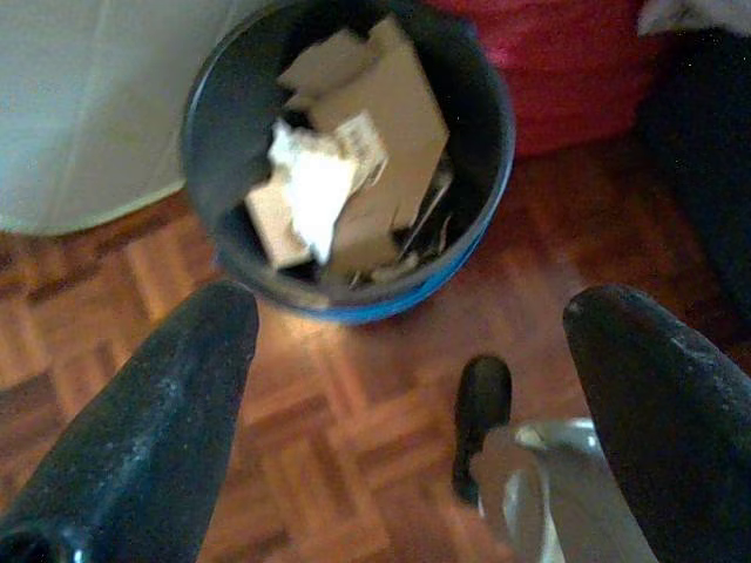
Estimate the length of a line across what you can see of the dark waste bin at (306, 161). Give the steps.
Real size ≈ 30.4 cm
Edge pixels: (183, 161), (512, 161)
Size in pixels = 512 - 183 = 329 px
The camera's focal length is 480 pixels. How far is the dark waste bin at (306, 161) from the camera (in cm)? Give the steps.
Depth = focal length · real size / size in pixels = 480 · 30.4 / 329 = 44.4 cm
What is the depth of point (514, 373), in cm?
65.9
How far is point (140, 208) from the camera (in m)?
0.69
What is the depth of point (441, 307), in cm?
67.2
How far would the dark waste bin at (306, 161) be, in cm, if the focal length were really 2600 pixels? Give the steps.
Depth = focal length · real size / size in pixels = 2600 · 30.4 / 329 = 240.2 cm
